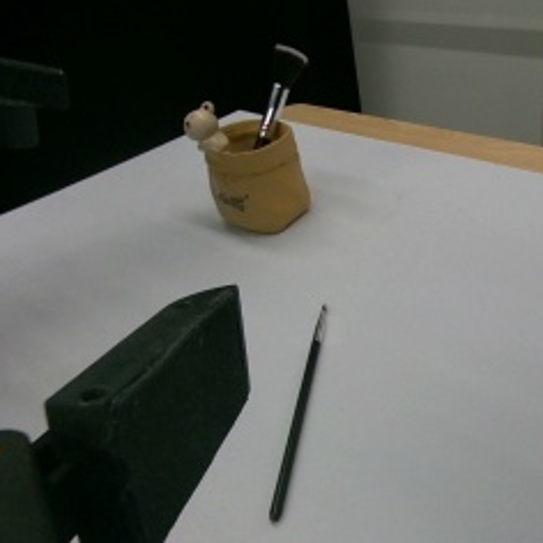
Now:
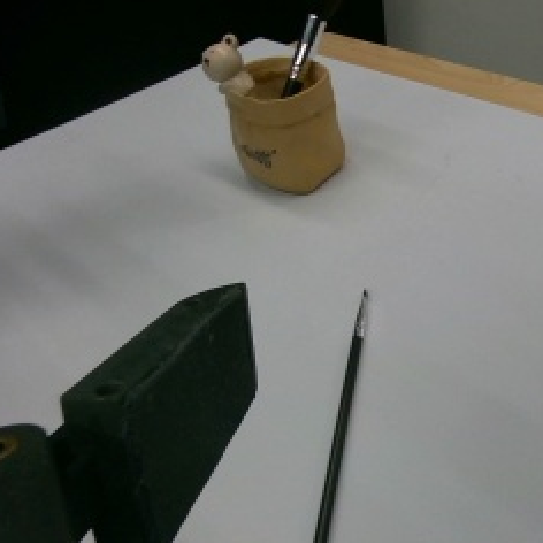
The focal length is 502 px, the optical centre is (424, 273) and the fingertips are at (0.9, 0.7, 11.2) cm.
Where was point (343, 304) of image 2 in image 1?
[305, 319]
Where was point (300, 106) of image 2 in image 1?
[267, 157]
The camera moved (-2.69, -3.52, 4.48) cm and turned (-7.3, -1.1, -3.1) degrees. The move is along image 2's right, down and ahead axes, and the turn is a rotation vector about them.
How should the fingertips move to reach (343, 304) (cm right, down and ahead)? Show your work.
Match in image 1: (305, 319)
Lens distortion: small
Without the rotation = (305, 319) rotated by (7.3, 1.1, 3.1) degrees = (315, 249)
Disparity in y = 249 - 304 = -55 px
Pixels from centre = 249 - 273 = -24 px
Depth = (focal length * move down - pixels from centre * move ahead) / disparity = (502 * (-3.52) - (-24) * 4.48) / (-55) = (-1767.04 - (-107.52)) / (-55) = -1659.52 / (-55) = 30.2 cm
Right of the camera = (x - centre x) * depth / focal length = (343 - 424) * 30.2 / 502 = -4.9 cm
Down from the camera = (y - centre y) * depth / focal length = (304 - 273) * 30.2 / 502 = 1.9 cm
Offset = (right, down, depth) - fingertips = (-4.9, 1.9, 30.2) - (0.9, 0.7, 11.2) = (-5.8, 1.2, 19.0) cm
Is that point where the fingertips would close? no
